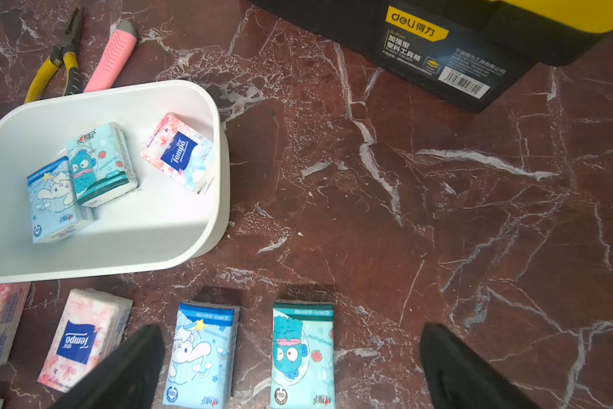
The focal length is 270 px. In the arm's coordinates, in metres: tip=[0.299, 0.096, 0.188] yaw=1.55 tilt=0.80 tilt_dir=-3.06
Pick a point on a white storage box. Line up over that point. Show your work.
White storage box: at (76, 268)
Where the gripper would land: (309, 305)
Error right in the picture ≈ -0.200 m
Error up in the picture ≈ 0.026 m
Picture right, in the arm's axes = (cos(yaw), sin(yaw)) = (cos(1.55), sin(1.55)) = (0.021, 1.000)
Picture up, in the arm's axes = (-sin(yaw), cos(yaw)) = (-1.000, 0.021)
Move = error right * picture right + error up * picture up = -0.200 * (0.021, 1.000) + 0.026 * (-1.000, 0.021) = (-0.030, -0.199) m
Target = tip + move = (0.299, 0.096) + (-0.030, -0.199) = (0.269, -0.103) m
Distance to move = sqrt((-0.030)^2 + (-0.199)^2) = 0.201 m
Already lined up (within 0.02 m)? 0.201 >= 0.02, so no
